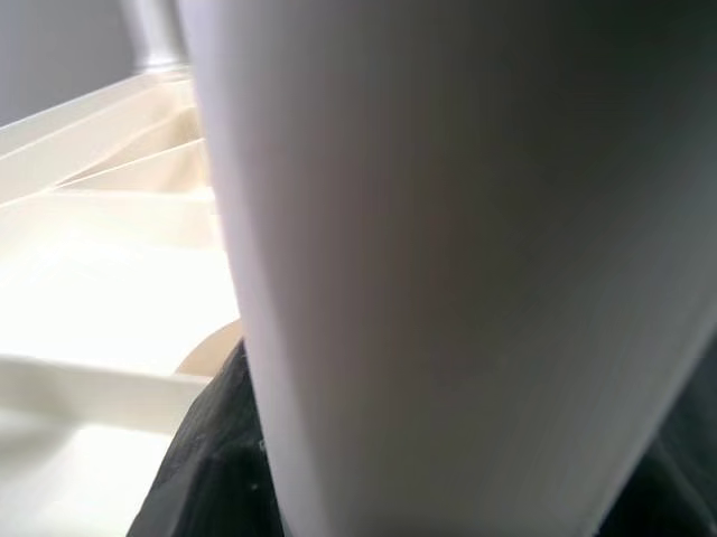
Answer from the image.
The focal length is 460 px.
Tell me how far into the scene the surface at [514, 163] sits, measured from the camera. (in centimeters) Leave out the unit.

5

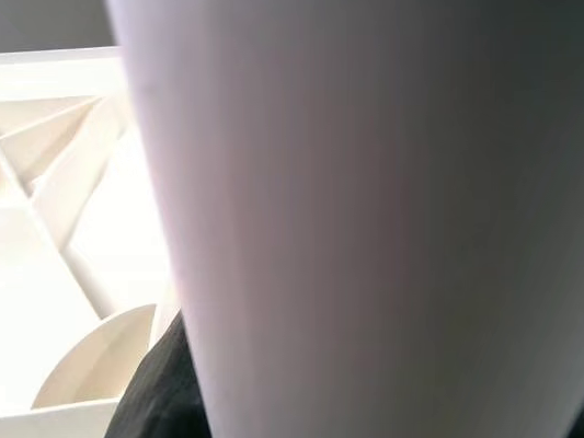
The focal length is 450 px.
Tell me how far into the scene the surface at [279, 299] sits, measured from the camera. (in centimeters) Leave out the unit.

6

